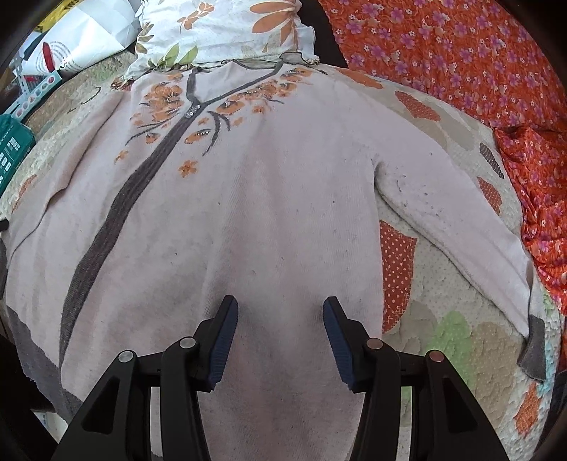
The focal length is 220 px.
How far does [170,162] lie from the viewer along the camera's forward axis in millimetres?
169

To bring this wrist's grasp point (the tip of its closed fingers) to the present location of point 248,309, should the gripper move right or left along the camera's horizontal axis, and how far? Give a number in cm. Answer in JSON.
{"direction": "left", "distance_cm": 1.9}

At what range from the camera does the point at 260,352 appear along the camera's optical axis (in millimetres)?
110

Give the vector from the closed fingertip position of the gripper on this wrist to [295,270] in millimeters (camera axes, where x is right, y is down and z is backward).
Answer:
(9, -20, -4)

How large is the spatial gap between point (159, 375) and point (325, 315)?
0.291 ft

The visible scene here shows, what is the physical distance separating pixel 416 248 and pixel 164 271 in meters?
0.19

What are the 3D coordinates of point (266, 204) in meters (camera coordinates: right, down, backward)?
(-0.010, -0.028, -0.152)

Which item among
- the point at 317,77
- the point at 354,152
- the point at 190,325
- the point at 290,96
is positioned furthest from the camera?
the point at 317,77

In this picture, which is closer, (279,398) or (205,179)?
(279,398)

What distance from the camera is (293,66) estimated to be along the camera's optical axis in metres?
0.27

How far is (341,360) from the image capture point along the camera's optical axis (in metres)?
0.08

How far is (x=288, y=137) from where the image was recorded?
7.25 inches

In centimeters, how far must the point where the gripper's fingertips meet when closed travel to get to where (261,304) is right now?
1.4

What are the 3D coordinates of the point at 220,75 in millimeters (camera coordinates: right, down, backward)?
(-95, -270, -263)

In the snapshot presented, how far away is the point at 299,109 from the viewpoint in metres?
0.21

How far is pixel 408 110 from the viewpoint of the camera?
0.24 meters

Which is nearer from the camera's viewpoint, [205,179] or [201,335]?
[201,335]

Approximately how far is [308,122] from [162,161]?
0.15 metres

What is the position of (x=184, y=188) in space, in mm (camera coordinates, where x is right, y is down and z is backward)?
(-74, -43, -155)

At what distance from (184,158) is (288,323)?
0.16 m

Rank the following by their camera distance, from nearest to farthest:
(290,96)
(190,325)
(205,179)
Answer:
(190,325) → (205,179) → (290,96)

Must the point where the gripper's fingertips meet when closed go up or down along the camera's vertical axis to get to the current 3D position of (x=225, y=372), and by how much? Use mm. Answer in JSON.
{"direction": "down", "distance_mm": 35}

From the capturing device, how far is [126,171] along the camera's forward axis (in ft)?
0.50

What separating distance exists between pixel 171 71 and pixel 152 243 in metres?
0.41

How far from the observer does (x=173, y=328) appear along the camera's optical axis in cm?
11.1

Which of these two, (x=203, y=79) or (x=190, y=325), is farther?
(x=203, y=79)

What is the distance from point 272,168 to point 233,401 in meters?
0.17
